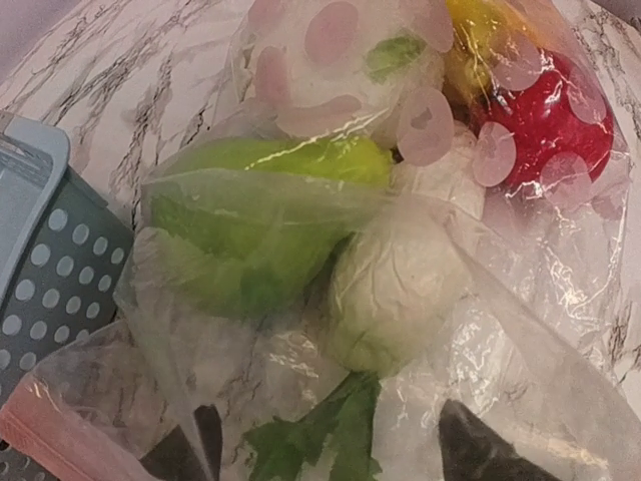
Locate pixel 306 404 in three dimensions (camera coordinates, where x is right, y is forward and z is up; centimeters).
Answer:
(-0.9, 14.1, -7.0)

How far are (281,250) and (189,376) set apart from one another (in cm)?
9.1

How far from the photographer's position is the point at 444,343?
5.83 inches

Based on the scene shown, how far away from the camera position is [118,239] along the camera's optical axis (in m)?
0.14

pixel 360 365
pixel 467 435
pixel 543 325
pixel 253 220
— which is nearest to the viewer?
pixel 467 435

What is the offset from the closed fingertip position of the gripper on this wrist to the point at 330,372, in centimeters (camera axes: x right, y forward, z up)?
(0.1, 5.3, -0.3)

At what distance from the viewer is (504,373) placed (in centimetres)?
14.1

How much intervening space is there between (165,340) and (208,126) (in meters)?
0.13

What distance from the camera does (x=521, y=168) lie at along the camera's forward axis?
12.2 centimetres

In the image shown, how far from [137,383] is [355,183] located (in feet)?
0.47

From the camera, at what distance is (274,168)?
97 mm

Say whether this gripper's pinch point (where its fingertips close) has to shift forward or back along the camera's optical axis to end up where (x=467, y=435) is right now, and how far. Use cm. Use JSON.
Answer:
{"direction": "back", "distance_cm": 2.2}

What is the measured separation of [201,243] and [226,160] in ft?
0.09

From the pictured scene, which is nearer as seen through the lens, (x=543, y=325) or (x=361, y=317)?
(x=361, y=317)

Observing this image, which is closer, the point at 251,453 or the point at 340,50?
the point at 340,50

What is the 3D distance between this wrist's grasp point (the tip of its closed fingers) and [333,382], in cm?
5.2

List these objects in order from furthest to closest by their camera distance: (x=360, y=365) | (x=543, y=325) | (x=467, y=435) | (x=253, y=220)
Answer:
(x=543, y=325) > (x=360, y=365) > (x=253, y=220) > (x=467, y=435)

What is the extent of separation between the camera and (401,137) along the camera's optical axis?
104 millimetres

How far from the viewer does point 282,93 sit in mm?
123

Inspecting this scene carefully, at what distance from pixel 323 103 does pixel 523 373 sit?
0.15 m

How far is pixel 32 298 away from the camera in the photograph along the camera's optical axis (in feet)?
0.31

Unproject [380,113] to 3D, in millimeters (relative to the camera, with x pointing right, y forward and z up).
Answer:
(18, 106, 44)

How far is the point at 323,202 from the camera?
3.98 inches

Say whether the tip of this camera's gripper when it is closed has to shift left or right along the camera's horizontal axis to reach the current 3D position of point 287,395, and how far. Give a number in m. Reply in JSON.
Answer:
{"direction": "left", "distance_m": 0.018}

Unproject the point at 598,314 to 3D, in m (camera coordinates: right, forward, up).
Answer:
(0.155, 0.147, -0.038)

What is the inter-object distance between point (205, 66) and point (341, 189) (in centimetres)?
18.7

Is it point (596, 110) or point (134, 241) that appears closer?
point (596, 110)
